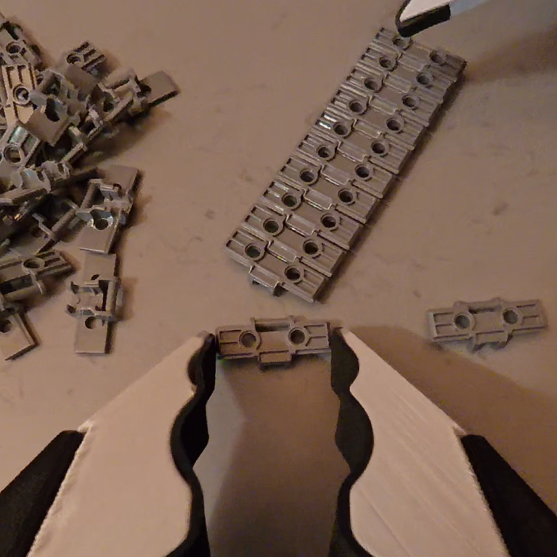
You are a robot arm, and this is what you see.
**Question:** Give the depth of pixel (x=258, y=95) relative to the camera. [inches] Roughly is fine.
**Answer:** Approximately 8 in.

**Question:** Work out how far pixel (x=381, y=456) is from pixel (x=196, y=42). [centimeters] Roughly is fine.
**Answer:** Approximately 20 cm.

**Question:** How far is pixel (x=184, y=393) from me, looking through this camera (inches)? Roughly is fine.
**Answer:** 4 in.

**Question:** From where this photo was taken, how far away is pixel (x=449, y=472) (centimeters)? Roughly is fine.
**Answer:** That's 8 cm.

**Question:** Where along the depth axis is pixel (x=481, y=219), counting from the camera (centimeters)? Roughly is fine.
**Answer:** 18 cm or so.

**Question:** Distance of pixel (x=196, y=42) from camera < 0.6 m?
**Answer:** Yes.

